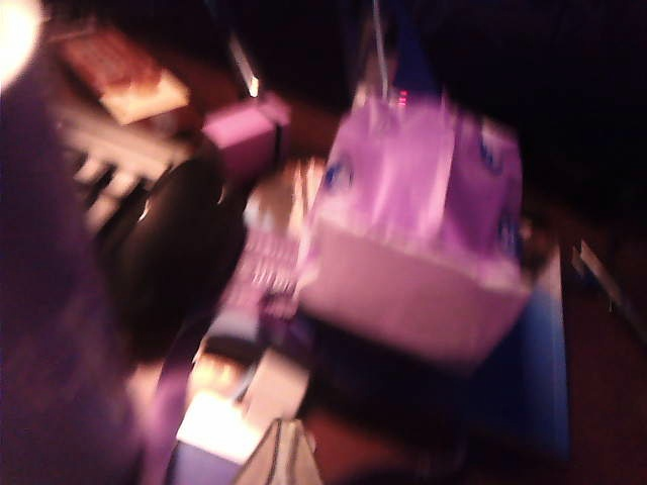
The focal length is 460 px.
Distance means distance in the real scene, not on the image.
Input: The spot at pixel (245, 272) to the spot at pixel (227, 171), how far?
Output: approx 7.6 cm
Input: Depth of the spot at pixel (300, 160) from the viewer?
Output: The camera is 34.4 cm from the spot at pixel (300, 160).
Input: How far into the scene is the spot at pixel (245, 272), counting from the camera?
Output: That's 26.2 cm.
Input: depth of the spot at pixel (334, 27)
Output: 46.1 cm.
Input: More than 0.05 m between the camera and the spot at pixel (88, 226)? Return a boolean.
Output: True
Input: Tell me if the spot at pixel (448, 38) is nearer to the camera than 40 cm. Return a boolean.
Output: False
